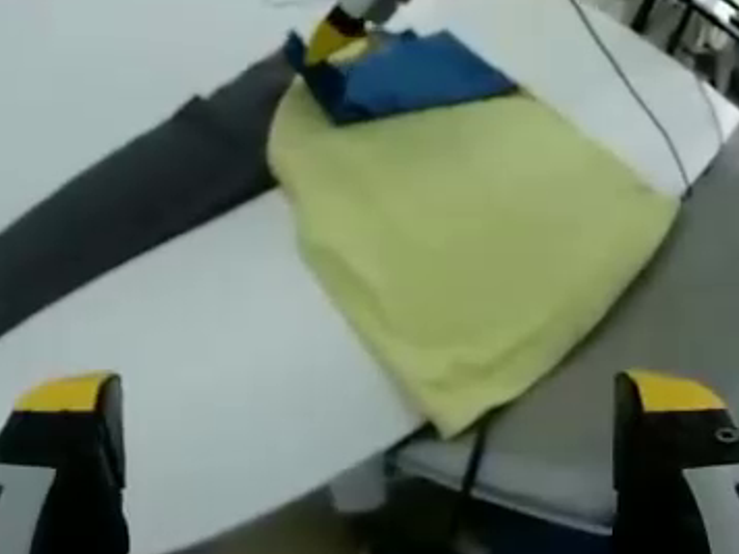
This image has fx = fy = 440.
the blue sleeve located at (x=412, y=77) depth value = 18.3 in
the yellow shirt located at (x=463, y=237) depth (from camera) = 13.5 in
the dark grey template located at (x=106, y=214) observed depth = 12.1 in
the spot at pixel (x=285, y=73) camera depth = 17.4 in
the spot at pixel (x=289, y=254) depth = 12.5 in
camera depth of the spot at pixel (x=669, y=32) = 58.9 in
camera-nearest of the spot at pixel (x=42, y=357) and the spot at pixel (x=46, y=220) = the spot at pixel (x=42, y=357)
